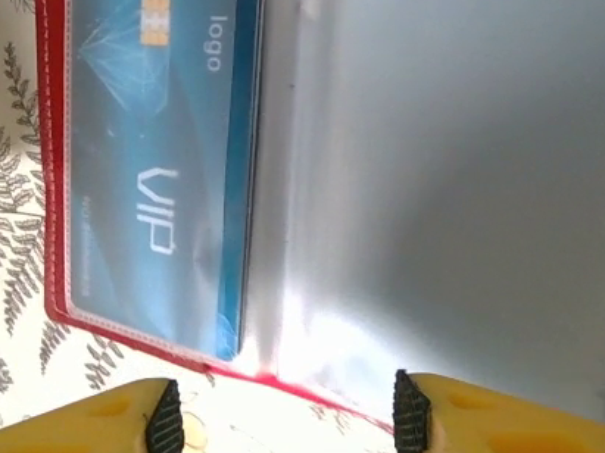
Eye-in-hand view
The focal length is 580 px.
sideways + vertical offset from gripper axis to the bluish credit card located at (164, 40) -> Left: 27 millimetres / up: 46 millimetres.
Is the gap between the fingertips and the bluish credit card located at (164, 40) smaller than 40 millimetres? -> No.
